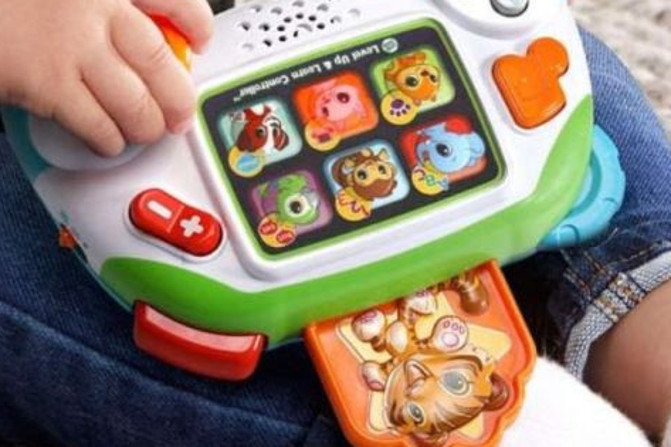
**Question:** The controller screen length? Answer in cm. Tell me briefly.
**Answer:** 8 cm, roughly.

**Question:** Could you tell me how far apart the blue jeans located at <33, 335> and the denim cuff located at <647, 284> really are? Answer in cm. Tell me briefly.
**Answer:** roughly 20 cm

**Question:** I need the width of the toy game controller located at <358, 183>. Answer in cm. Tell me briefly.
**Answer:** 17 cm wide.

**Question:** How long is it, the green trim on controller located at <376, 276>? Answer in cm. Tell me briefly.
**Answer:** My estimate is 14 cm.

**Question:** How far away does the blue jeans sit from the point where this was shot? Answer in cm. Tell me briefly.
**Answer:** The blue jeans sits about 110 cm away.

